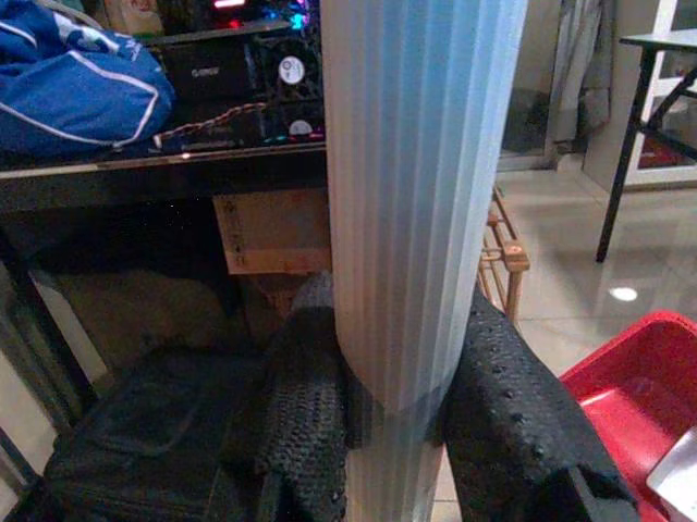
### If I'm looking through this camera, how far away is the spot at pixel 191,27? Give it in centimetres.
It's 107.4 centimetres away.

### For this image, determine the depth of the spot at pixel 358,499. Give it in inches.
About 3.6 inches from the camera.

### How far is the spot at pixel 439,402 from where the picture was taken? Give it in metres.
0.069 metres.

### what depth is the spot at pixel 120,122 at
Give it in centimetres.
Depth: 65.9 centimetres.

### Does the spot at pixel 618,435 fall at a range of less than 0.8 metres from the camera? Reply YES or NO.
YES

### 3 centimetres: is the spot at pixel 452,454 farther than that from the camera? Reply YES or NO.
YES

